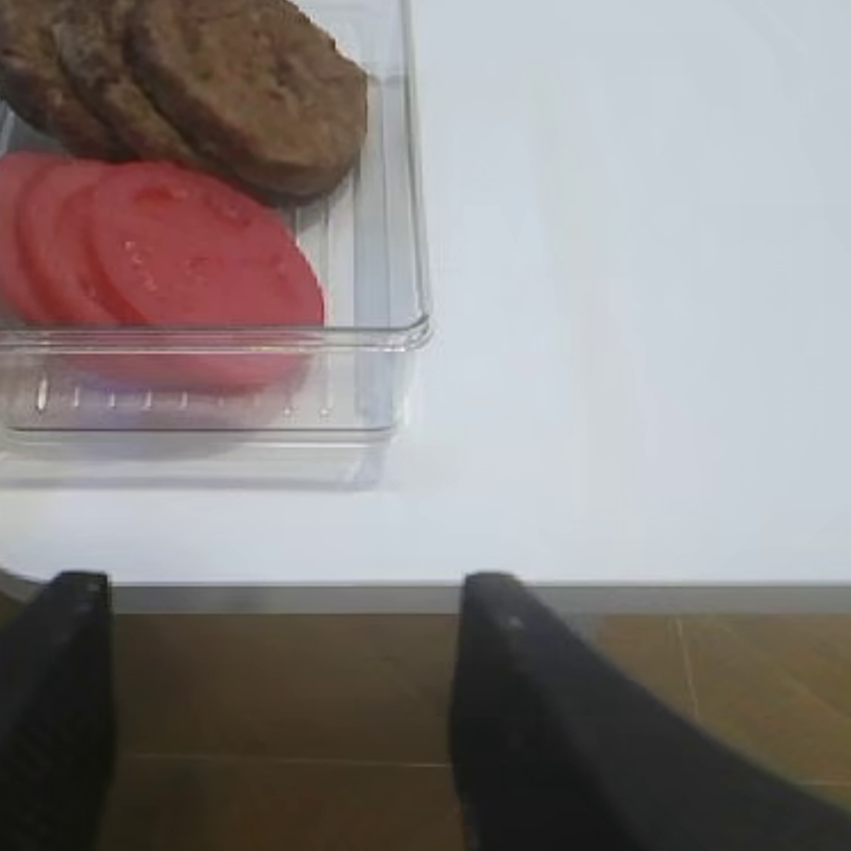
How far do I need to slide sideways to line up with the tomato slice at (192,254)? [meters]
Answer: left 0.027
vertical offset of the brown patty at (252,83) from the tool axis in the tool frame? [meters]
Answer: up 0.038
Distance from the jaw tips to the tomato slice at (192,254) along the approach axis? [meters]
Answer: 0.228
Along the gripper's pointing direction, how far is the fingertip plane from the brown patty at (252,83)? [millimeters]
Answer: 283
